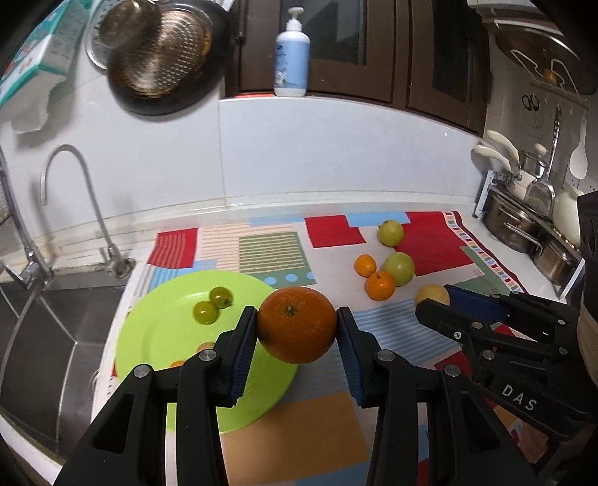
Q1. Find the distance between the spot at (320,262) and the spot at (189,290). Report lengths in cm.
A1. 20.4 cm

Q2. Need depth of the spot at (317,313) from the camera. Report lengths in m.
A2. 0.105 m

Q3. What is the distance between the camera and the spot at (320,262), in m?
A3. 0.367 m

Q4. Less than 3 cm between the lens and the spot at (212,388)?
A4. no

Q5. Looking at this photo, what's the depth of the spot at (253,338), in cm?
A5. 10.5 cm

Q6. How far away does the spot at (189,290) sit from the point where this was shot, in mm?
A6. 286 mm

